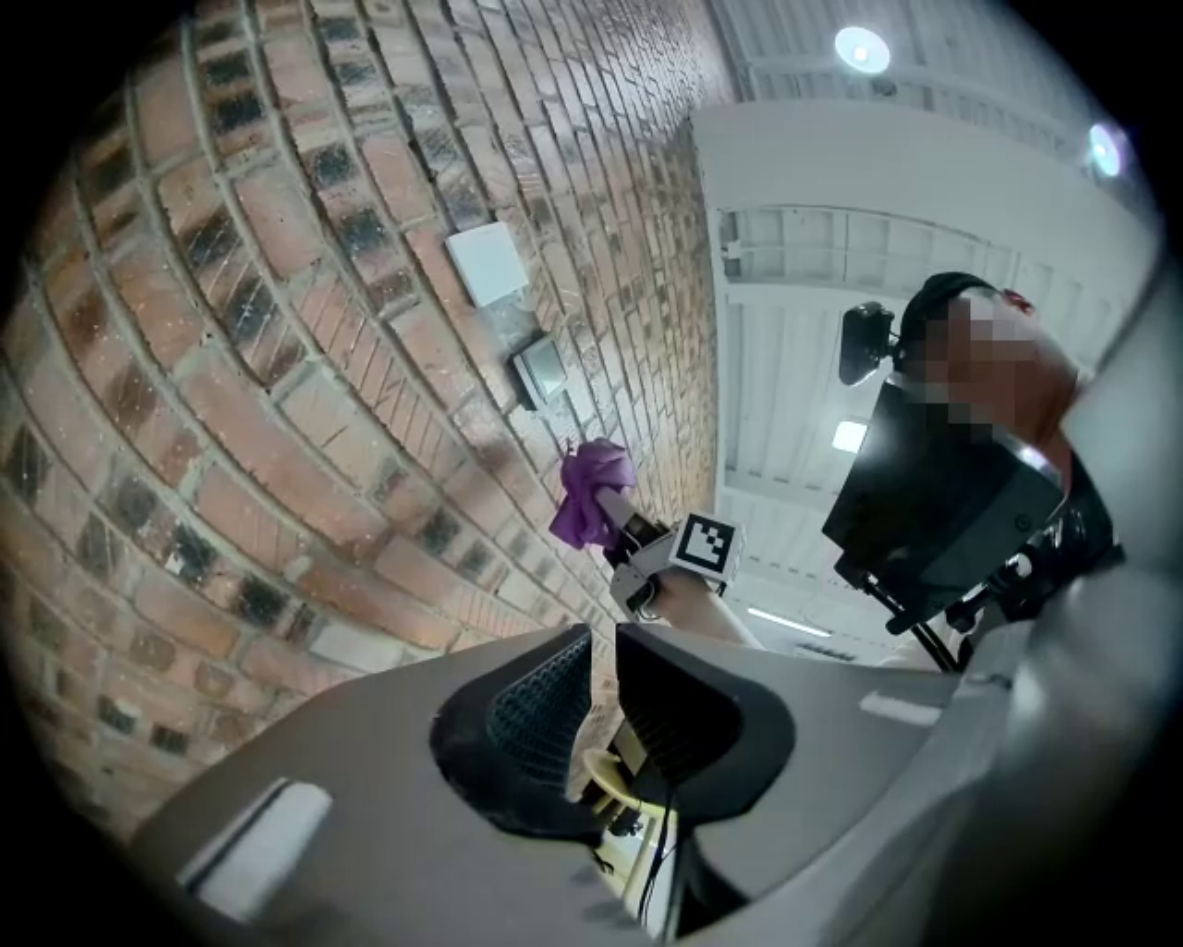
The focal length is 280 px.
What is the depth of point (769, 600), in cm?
314.7
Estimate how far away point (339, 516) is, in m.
0.219
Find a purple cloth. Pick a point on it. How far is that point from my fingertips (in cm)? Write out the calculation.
Where the fingertips would meet: pixel (613, 601), depth ≈ 11.0 cm
Purple cloth: pixel (601, 461), depth ≈ 37.3 cm
Ahead = object depth - fingertip depth = 37.3 - 11.0 = 26.3 cm
Right of the fingertips ≈ 0.1 cm
Down from the fingertips ≈ -7.0 cm
Total distance = sqrt(ahead^2 + right^2 + down^2) = sqrt(26.3^2 + 0.1^2 + (-7.0)^2) = 27.2 cm
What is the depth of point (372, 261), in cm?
18.5
